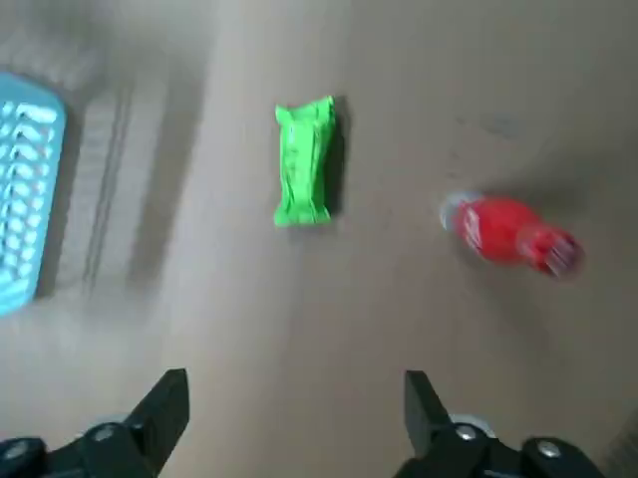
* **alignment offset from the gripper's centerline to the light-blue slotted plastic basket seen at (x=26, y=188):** Left: 11.4 inches, up: 3.1 inches
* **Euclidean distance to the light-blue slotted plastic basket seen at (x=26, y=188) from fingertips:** 15.1 inches
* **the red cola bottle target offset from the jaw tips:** Right: 5.5 inches, up: 1.8 inches, forward: 5.1 inches
